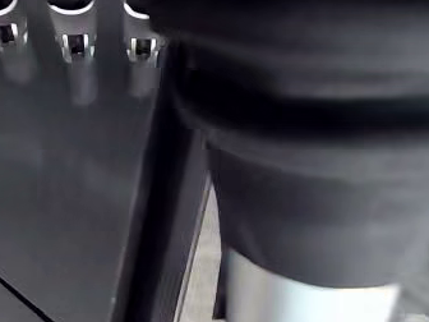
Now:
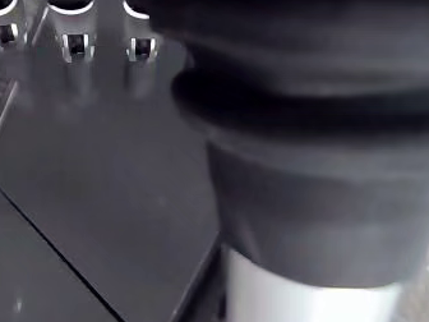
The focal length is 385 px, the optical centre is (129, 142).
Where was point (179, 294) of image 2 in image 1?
[114, 279]
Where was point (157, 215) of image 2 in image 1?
[71, 186]
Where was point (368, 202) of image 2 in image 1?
on the gripper
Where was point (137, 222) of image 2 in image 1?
[52, 203]
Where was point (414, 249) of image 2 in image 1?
on the gripper
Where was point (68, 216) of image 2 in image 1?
out of view
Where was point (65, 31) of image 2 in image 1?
on the gripper
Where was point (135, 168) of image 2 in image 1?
[38, 136]
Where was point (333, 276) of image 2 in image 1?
on the gripper
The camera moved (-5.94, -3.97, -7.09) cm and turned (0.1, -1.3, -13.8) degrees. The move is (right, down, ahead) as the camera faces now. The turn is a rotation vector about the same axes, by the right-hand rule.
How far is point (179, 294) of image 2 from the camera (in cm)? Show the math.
Match in image 1: (114, 279)
Lens distortion: small
Corrected for the turn = (114, 279) rotated by (-0.1, 1.3, 13.8) degrees = (90, 273)
Disparity in x = 90 - 179 = -89 px
Pixels from centre = 90 - 129 = -39 px
Depth = (focal length × move right - pixels from centre × move ahead) / disparity = (385 × (-5.94) - (-39) × (-7.09)) / (-89) = (-2286.9 - 276.51) / (-89) = -2563.41 / (-89) = 28.8 cm
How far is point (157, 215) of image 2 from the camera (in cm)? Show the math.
Match in image 1: (71, 186)
Lens distortion: small
Corrected for the turn = (71, 186) rotated by (-0.1, 1.3, 13.8) degrees = (71, 173)
Disparity in x = 71 - 157 = -86 px
Pixels from centre = 71 - 129 = -58 px
Depth = (focal length × move right - pixels from centre × move ahead) / disparity = (385 × (-5.94) - (-58) × (-7.09)) / (-86) = (-2286.9 - 411.22) / (-86) = -2698.12 / (-86) = 31.4 cm
